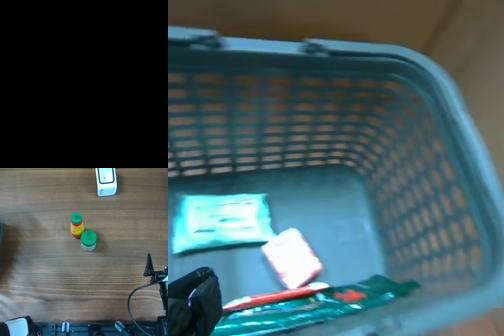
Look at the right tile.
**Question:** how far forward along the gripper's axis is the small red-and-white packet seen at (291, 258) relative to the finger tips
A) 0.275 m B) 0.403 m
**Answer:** A

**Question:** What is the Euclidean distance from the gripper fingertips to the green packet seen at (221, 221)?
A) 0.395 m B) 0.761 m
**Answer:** A

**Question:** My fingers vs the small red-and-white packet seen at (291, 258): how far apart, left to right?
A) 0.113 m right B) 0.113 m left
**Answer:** B

